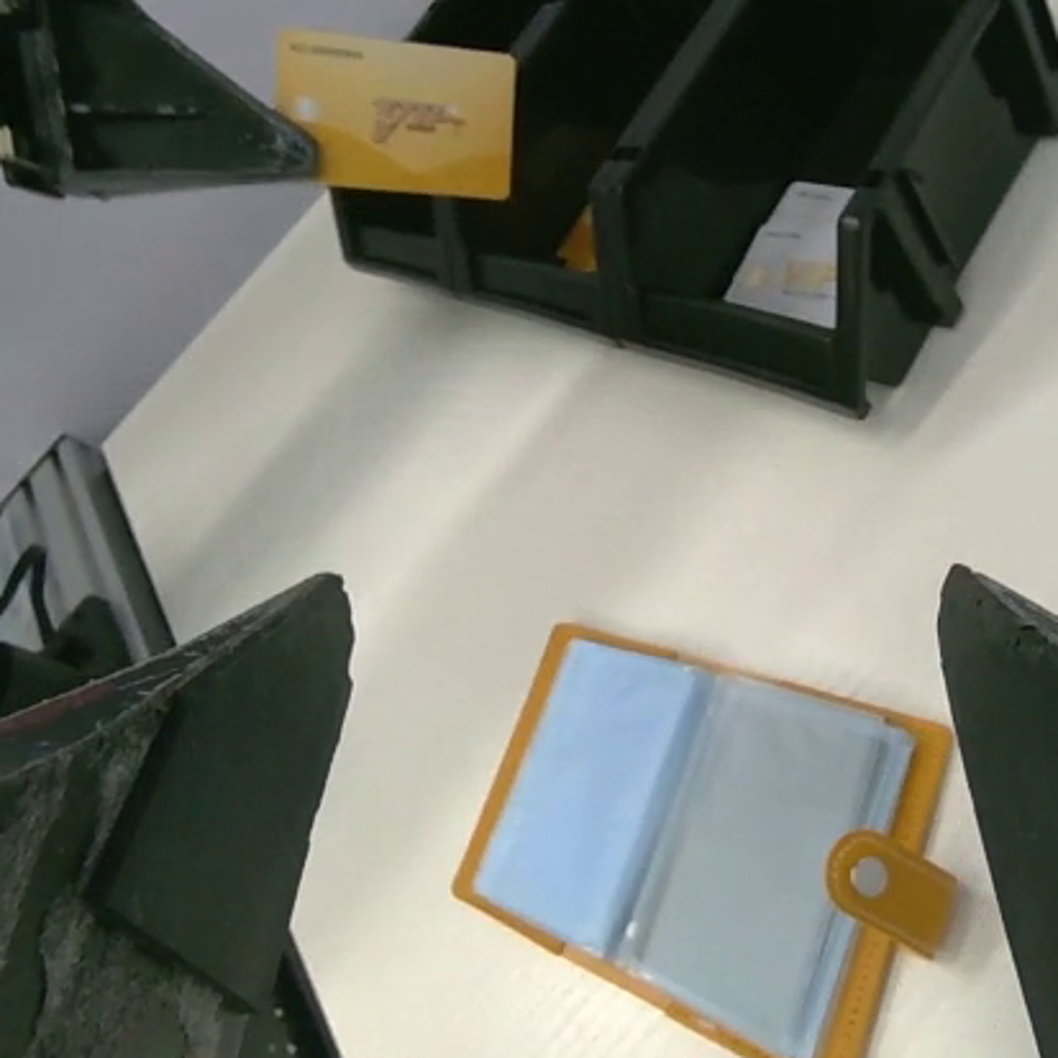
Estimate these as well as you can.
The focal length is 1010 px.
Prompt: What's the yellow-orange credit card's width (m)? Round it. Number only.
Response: 0.05

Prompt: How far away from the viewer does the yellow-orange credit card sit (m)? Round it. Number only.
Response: 0.37

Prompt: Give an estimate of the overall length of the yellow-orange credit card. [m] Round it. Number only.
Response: 0.08

